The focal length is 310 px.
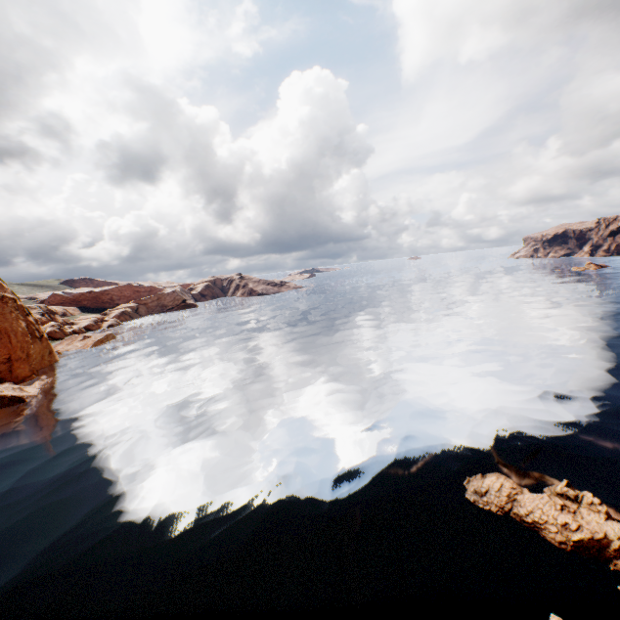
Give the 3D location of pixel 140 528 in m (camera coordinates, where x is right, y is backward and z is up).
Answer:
(-8.54, -15.73, -11.02)

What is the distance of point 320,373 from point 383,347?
35.2 ft

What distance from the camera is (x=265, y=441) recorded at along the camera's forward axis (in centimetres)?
2217

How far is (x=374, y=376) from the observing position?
3140 cm

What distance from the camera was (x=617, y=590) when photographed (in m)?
10.6

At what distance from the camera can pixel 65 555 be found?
14675mm

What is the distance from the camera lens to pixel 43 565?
14278 millimetres

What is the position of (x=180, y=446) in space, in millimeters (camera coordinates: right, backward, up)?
(-9496, -22925, -10025)

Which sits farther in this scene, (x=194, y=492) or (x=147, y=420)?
(x=147, y=420)

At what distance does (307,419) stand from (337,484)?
25.7ft

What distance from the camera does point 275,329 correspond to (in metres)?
60.8

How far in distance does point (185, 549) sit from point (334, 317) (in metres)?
53.3

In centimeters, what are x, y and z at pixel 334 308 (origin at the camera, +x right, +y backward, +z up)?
(613, -7680, 27)

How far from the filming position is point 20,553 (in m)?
15.1

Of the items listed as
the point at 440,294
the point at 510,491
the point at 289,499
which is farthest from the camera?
the point at 440,294

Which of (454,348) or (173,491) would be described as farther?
(454,348)

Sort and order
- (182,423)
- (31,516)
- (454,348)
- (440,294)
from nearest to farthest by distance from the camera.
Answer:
(31,516)
(182,423)
(454,348)
(440,294)

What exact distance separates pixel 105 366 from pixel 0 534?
35604 millimetres

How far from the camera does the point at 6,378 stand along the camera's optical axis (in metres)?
43.0

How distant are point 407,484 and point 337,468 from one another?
3978 mm

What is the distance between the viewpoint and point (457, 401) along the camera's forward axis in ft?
80.3

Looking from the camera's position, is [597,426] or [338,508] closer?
[338,508]

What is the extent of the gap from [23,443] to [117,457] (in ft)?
36.0
